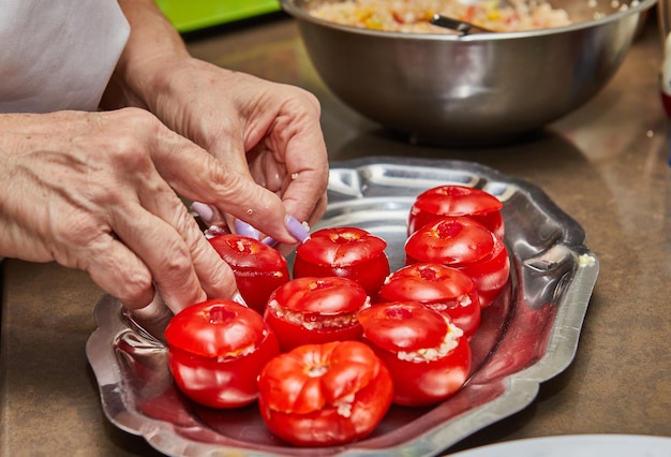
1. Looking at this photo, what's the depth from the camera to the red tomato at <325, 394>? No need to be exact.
approx. 0.63 metres
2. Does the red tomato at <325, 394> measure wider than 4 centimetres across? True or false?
true
